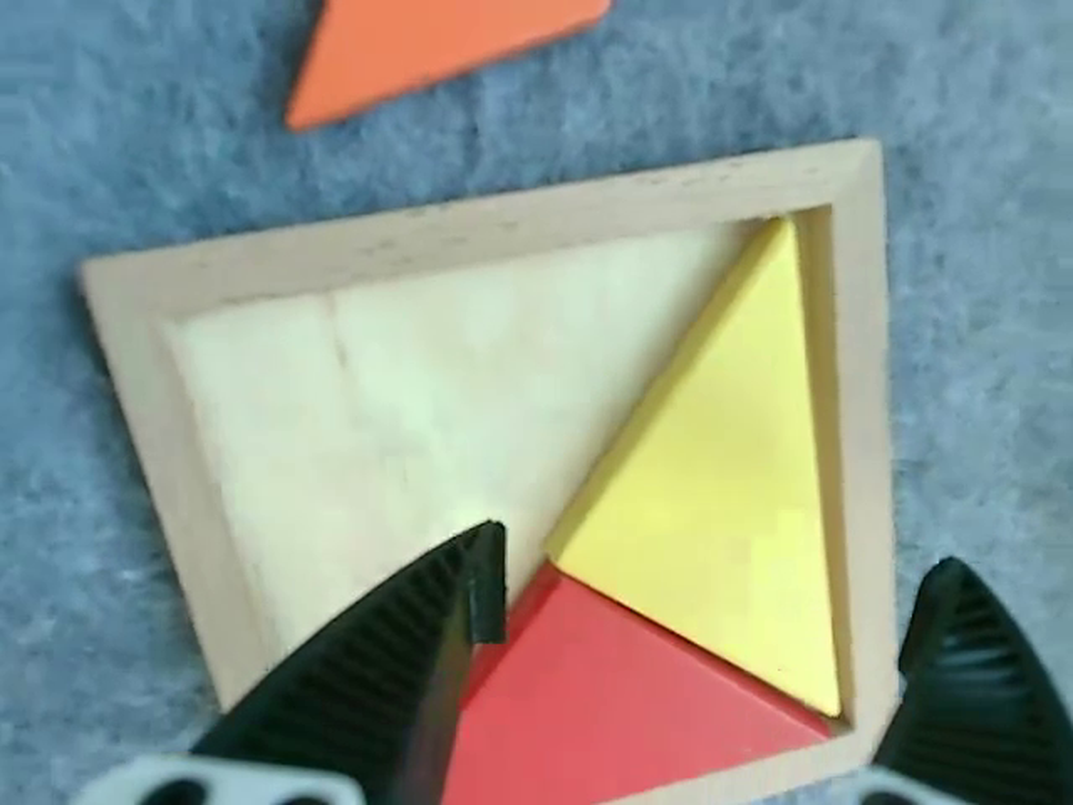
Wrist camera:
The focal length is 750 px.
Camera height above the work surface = 12 centimeters
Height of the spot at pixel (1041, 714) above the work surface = 6 centimeters
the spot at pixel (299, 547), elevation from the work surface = 0 centimeters
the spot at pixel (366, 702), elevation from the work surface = 5 centimeters
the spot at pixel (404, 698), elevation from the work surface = 4 centimeters
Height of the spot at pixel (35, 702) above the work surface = 0 centimeters
